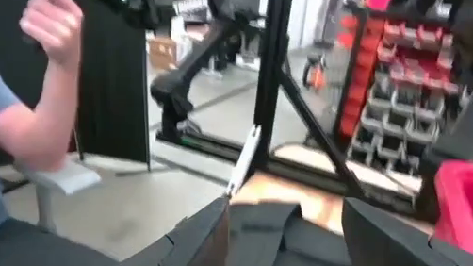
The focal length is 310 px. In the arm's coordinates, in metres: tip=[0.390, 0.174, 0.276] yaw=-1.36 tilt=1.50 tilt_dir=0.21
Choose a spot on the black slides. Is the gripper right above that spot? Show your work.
Black slides: pixel (297, 255)
Where the gripper would land: below the picture
Error right in the picture ≈ 0.072 m
Error up in the picture ≈ 0.254 m
Picture right, in the arm's axes = (cos(yaw), sin(yaw)) = (cos(-1.36), sin(-1.36)) = (0.209, -0.978)
Picture up, in the arm's axes = (-sin(yaw), cos(yaw)) = (0.978, 0.209)
Move = error right · picture right + error up · picture up = 0.072 · (0.209, -0.978) + 0.254 · (0.978, 0.209) = (0.263, -0.017) m
New position = tip + move = (0.390, 0.174) + (0.263, -0.017) = (0.653, 0.157) m
Length of the move = √(0.263² + (-0.017)²) = 0.264 m
Lined up (within 0.02 m)? 0.264 ≥ 0.02, so no
